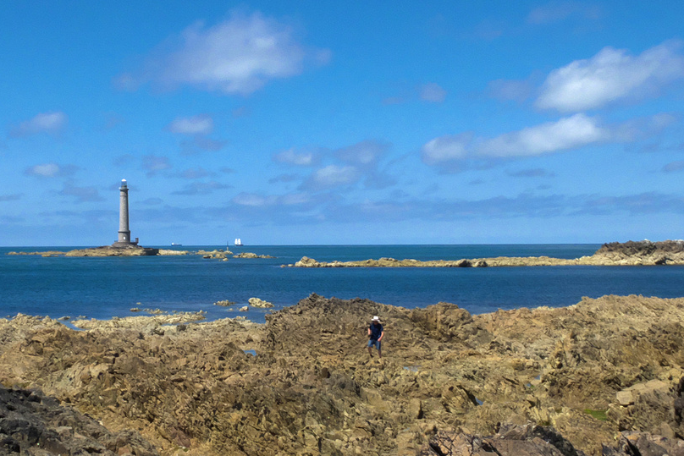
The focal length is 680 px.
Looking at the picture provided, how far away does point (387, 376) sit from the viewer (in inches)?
824

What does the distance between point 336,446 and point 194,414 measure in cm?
374

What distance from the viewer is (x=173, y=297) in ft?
218

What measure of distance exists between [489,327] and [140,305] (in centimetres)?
3210

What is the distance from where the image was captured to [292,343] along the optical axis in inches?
1153

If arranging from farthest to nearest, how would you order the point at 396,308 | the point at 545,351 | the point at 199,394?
the point at 396,308 > the point at 545,351 > the point at 199,394

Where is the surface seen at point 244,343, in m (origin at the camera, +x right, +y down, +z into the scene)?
(-4.83, 5.67, 32.50)

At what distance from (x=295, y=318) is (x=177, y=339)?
616 centimetres

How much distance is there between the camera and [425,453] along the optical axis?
897 cm

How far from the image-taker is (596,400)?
20569 mm

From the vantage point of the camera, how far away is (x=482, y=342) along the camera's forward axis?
31414 millimetres

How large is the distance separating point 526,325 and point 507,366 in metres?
11.4

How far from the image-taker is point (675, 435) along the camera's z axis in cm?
1646

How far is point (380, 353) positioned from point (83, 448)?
16.9m

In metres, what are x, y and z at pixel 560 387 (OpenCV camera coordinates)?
(6.31, 4.79, 21.25)

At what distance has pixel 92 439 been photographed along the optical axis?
1249cm

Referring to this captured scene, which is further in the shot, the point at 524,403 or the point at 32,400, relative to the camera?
the point at 524,403

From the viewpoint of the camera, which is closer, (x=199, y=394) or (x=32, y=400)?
(x=32, y=400)

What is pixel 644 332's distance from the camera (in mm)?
27470

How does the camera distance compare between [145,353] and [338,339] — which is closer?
[145,353]

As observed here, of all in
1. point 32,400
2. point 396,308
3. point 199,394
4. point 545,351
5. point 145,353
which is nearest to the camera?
point 32,400

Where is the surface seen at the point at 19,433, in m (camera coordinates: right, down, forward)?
(-5.58, 3.59, 10.97)

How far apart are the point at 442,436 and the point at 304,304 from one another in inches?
1153
